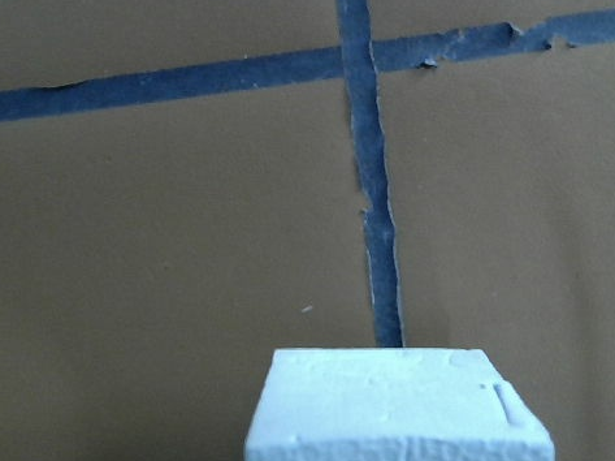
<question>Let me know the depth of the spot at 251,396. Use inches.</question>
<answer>That's 7.8 inches.</answer>
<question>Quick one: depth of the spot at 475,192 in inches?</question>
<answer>Roughly 7.3 inches from the viewpoint.</answer>
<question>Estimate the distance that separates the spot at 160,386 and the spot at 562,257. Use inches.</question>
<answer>It comes to 5.3 inches.</answer>
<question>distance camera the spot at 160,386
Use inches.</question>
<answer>7.9 inches, roughly.</answer>
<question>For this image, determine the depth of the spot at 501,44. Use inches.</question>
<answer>It's about 7.1 inches away.</answer>
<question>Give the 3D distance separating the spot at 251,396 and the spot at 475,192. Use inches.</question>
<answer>The distance is about 3.8 inches.</answer>
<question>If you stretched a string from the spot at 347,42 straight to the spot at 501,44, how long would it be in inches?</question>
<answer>About 1.9 inches.</answer>
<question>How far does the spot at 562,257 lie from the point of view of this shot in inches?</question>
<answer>7.2 inches, roughly.</answer>
